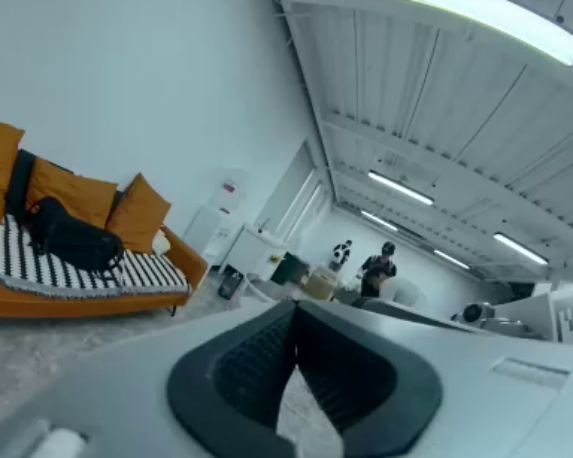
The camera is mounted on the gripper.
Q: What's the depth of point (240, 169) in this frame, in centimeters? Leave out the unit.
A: 225
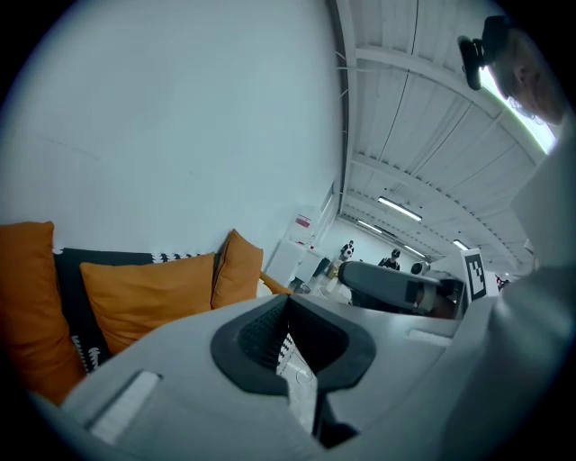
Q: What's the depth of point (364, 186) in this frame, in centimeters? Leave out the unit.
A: 341
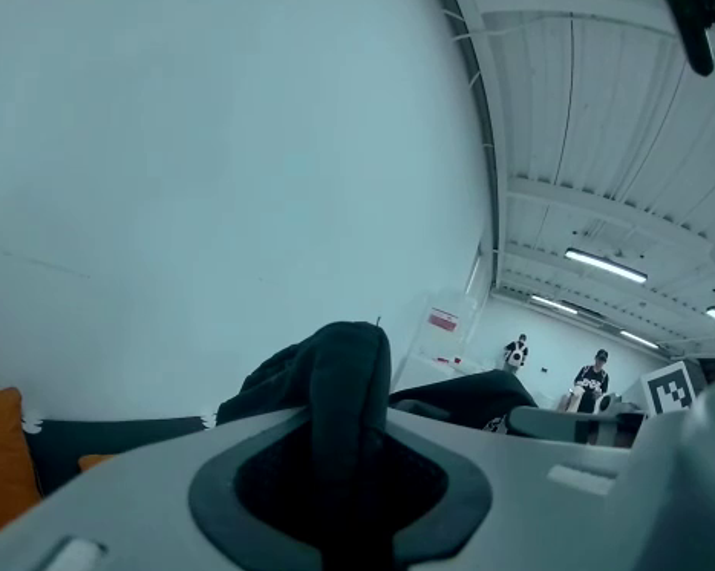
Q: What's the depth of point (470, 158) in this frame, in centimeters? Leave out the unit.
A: 162
